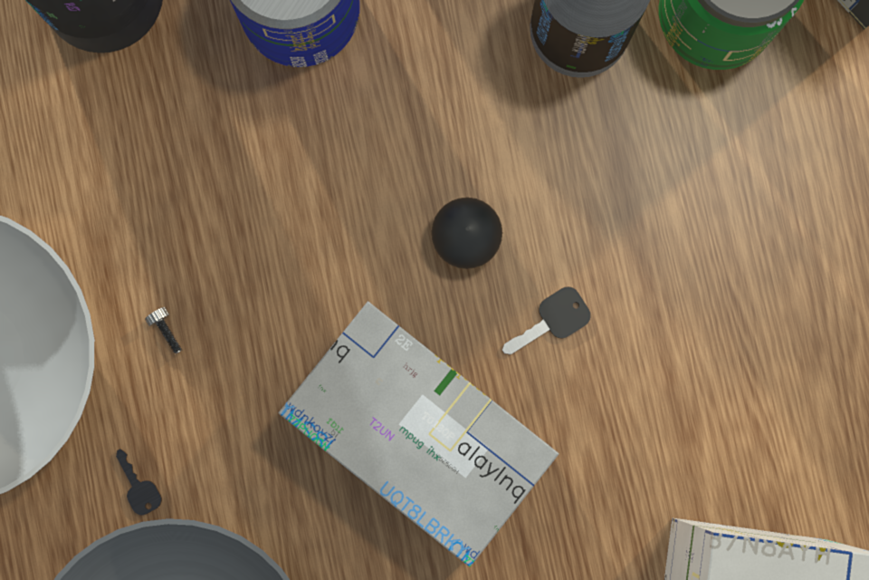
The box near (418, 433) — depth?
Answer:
about 98.7 cm
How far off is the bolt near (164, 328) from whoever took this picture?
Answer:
about 105.3 cm
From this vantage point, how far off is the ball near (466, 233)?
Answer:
about 102.5 cm
